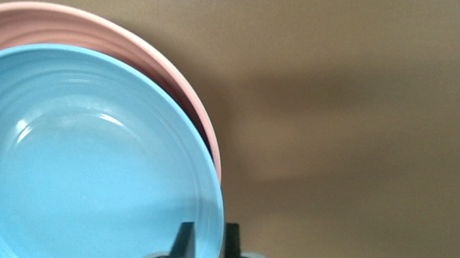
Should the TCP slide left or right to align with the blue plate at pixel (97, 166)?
Left
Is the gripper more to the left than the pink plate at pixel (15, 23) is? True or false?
False
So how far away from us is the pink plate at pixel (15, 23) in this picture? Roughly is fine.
Roughly 15 centimetres
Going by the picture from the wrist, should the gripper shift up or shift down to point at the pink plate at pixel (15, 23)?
Up
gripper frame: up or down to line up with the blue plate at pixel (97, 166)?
Up
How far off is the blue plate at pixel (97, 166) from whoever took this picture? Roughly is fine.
Roughly 17 centimetres
